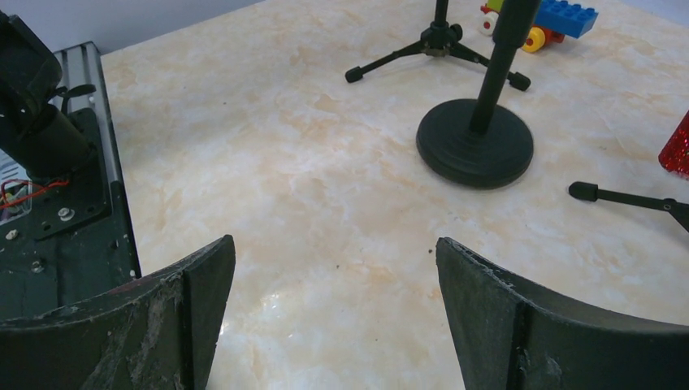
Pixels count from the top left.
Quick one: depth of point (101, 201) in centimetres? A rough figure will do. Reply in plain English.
The z-distance from the camera to point (101, 201) is 35 centimetres.
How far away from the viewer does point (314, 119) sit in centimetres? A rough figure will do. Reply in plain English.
From where the picture was taken, point (314, 119) is about 41 centimetres away.
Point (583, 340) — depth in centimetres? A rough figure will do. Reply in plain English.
The depth of point (583, 340) is 6 centimetres.
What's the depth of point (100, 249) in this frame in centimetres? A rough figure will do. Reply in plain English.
In camera coordinates, point (100, 249) has a depth of 32 centimetres.
